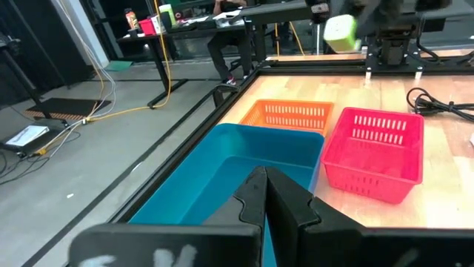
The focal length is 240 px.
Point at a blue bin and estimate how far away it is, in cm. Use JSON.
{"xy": [223, 174], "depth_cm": 41.1}
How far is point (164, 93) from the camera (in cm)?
303.6
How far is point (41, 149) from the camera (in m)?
2.385
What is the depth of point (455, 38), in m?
2.791
